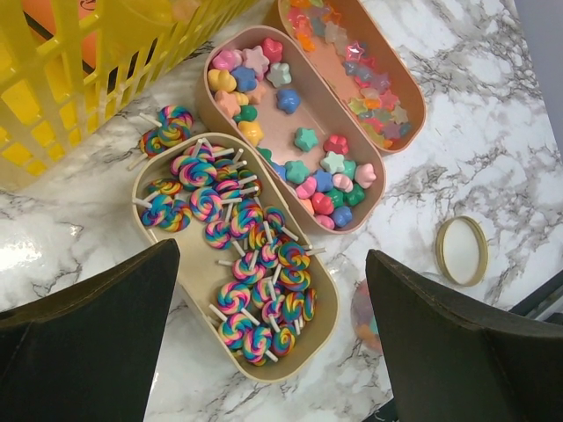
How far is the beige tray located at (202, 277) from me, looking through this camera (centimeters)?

27.4

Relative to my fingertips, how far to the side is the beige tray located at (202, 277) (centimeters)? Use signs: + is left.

+5.8

